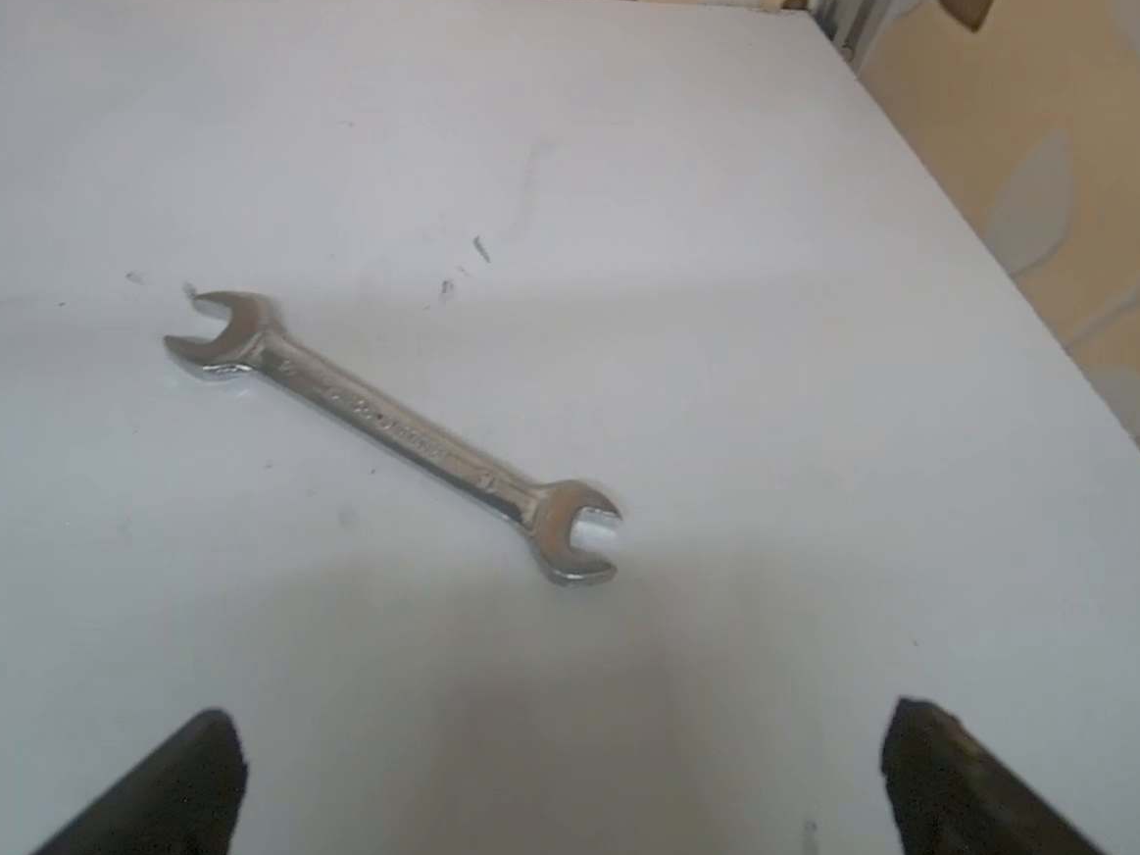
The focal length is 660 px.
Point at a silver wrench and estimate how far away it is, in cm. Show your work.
Location: (392, 429)
Edge pixels: (221, 331), (581, 537)
Size in pixels = √((581 − 221)² + (537 − 331)²) = 415 px
Actual size ≈ 12.1 cm
Distance from the camera = focal length × actual size ÷ size in pixels = 660 × 12.1 ÷ 415 = 19.2 cm
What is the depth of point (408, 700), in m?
0.155
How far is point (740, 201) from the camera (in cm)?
29.2
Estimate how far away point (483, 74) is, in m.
0.328
